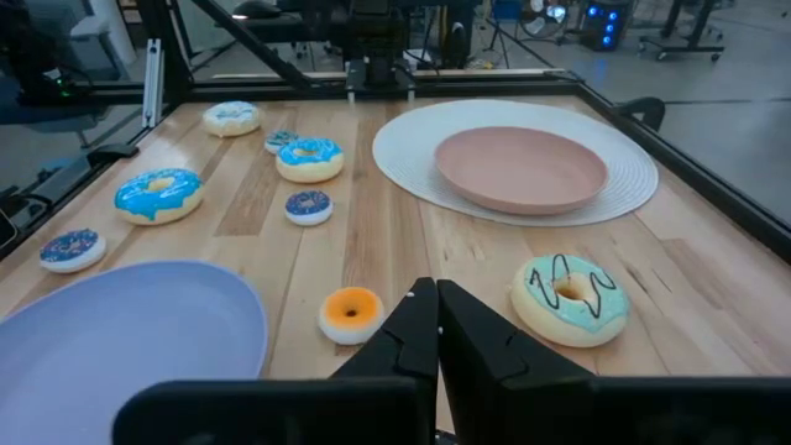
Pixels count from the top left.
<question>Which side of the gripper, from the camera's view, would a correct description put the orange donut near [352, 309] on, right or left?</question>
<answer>left</answer>
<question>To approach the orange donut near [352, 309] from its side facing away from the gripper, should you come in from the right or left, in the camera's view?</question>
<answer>left</answer>
